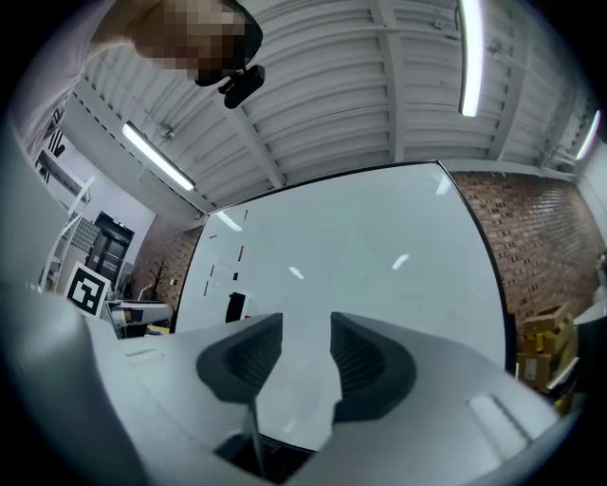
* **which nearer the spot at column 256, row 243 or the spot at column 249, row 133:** the spot at column 256, row 243
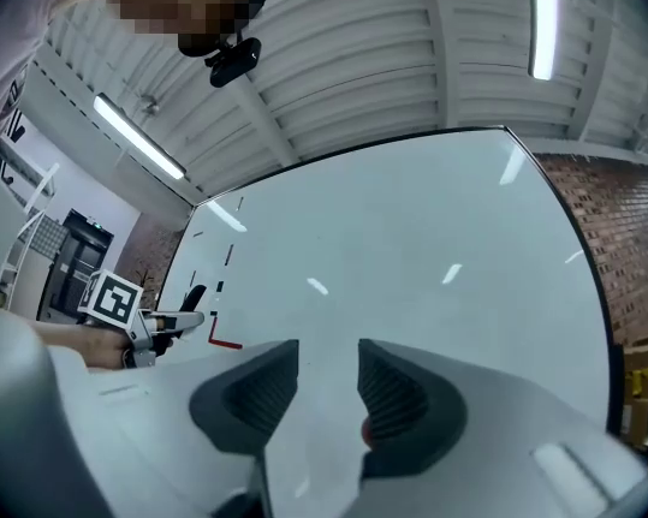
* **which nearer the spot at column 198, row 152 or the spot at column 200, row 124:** the spot at column 200, row 124
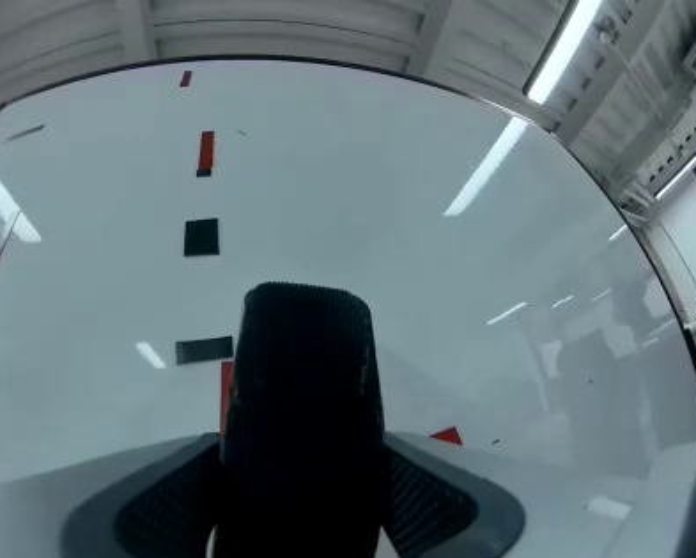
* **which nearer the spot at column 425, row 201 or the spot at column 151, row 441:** the spot at column 151, row 441
